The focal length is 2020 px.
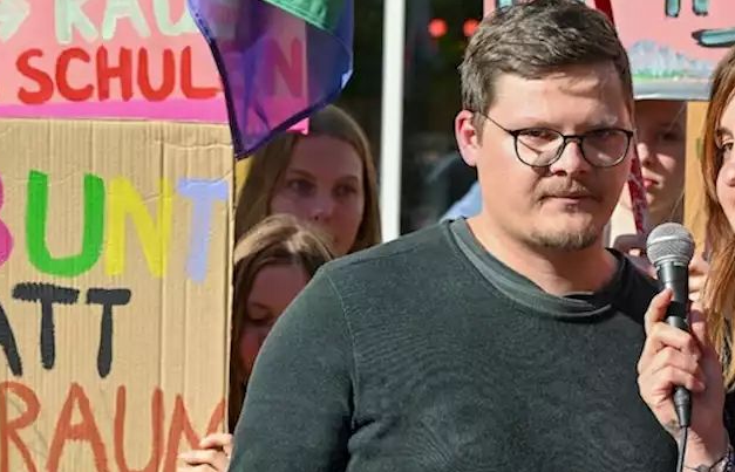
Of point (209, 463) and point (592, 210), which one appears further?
point (209, 463)

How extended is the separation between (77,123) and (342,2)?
515 mm

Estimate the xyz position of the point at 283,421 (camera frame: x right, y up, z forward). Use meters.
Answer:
(-0.10, -0.23, 2.52)

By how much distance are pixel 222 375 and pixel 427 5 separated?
5.28 m

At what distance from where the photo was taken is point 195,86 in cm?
428

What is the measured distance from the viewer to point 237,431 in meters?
2.59

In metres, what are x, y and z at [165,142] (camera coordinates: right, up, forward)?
(-0.35, 0.16, 3.56)

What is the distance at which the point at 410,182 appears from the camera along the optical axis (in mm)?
8480

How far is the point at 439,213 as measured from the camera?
8314mm

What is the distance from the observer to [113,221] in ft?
11.7

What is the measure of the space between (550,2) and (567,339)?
450mm

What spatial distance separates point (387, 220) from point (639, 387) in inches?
231

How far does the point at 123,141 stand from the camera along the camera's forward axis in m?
3.58

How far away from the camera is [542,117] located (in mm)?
2567

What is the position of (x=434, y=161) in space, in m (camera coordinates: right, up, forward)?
(0.28, 0.31, 8.49)

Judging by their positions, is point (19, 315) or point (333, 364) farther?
point (19, 315)

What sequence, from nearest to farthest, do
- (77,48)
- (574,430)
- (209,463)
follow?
(574,430) < (209,463) < (77,48)

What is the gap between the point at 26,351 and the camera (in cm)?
362

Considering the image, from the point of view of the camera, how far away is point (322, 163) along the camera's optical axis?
476cm

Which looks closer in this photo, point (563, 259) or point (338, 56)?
point (563, 259)

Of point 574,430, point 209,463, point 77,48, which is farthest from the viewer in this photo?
point 77,48

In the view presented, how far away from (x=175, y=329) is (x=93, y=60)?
3.16 feet

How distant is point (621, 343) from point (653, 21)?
72.1 inches
